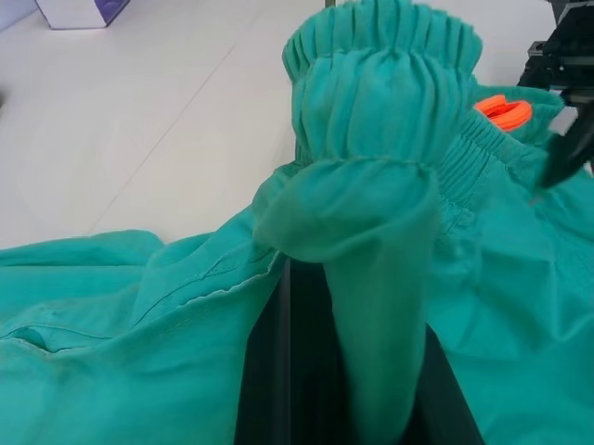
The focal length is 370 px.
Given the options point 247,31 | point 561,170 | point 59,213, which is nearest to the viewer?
point 561,170

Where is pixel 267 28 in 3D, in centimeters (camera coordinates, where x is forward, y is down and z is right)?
(50.1, -27.3, -4.3)

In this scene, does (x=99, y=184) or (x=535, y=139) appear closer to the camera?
(x=535, y=139)

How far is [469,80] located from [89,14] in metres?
0.66

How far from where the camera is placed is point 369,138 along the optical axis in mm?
59

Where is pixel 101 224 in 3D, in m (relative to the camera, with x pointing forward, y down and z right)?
(0.305, 0.000, -0.166)

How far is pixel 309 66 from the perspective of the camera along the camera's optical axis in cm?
6.8

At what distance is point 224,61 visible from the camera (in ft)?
1.49

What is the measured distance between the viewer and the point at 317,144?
63 mm

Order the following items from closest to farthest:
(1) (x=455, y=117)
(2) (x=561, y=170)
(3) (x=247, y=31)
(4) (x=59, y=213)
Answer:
(1) (x=455, y=117) < (2) (x=561, y=170) < (4) (x=59, y=213) < (3) (x=247, y=31)

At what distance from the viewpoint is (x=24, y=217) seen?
1.049 ft

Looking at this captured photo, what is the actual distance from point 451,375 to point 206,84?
43.1 centimetres

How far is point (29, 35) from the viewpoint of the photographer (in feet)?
1.84

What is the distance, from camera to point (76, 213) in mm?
316

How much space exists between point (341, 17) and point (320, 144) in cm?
2.4

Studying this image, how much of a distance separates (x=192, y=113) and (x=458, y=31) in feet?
1.20

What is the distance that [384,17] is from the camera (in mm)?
63

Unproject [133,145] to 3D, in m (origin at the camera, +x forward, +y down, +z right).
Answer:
(0.367, -0.081, -0.167)

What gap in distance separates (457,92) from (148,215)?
29.0cm

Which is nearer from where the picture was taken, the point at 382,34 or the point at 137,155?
the point at 382,34

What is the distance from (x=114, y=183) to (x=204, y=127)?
0.339ft

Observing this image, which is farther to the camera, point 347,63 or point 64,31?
point 64,31

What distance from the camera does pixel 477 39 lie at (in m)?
0.07
